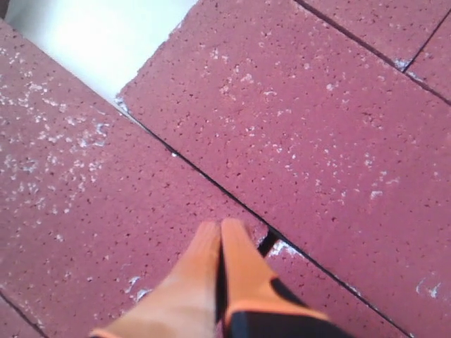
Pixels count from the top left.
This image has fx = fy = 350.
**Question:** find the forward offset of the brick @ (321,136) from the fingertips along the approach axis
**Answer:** approximately 3.6 in

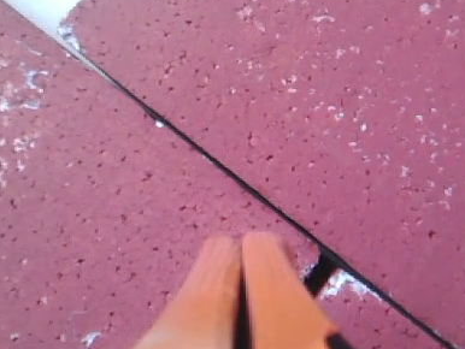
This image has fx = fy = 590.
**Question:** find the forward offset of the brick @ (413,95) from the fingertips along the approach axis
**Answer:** approximately 3.6 in

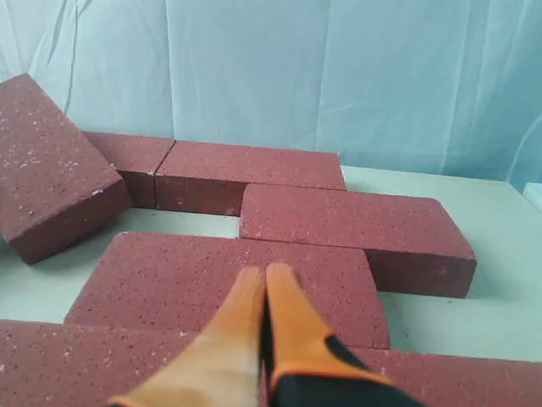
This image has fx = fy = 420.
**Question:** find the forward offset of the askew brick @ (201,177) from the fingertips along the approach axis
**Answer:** approximately 15.1 in

